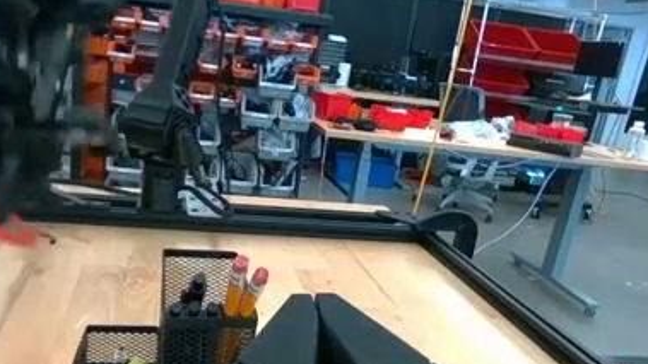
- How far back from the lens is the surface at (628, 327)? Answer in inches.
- ~100in
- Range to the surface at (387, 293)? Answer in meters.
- ~0.60m
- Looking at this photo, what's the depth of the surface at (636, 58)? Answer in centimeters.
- ~499cm
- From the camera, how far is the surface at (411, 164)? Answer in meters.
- ~3.88m
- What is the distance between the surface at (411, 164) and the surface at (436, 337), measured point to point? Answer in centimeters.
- ~341cm
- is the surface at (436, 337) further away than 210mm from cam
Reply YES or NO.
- YES
